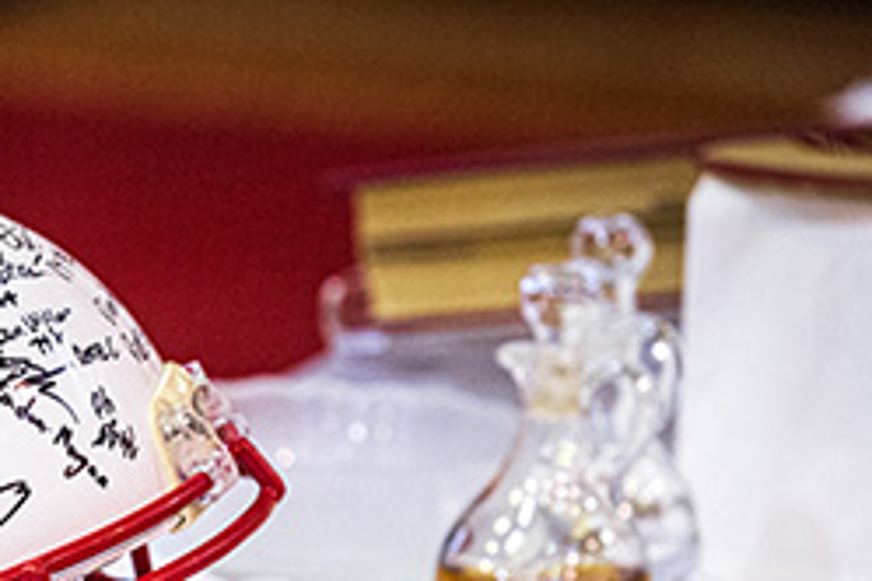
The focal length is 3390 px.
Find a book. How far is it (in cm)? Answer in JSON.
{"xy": [509, 225], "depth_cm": 182.9}
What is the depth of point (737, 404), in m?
1.617
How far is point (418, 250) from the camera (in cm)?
186.0
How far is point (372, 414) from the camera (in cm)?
170.7
